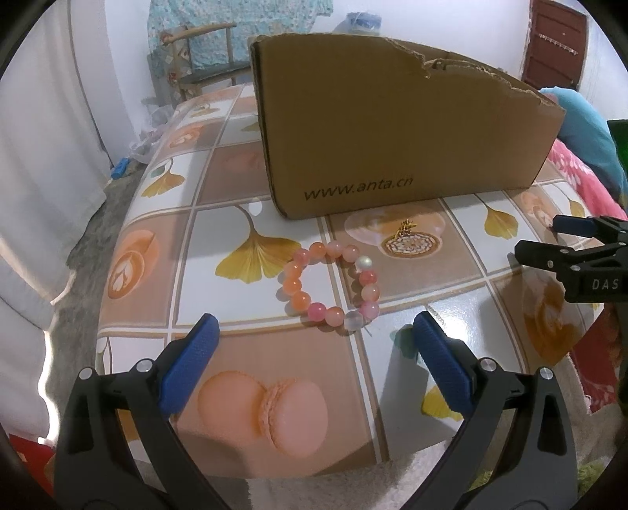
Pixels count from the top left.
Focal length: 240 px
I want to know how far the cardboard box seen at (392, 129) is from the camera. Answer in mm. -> 114 mm
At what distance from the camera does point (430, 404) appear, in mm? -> 86 mm
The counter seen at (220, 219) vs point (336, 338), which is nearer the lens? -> Point (336, 338)
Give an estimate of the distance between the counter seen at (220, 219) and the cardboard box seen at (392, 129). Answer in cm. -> 12.6 cm
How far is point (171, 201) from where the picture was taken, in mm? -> 173 mm
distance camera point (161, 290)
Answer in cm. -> 12.4 cm
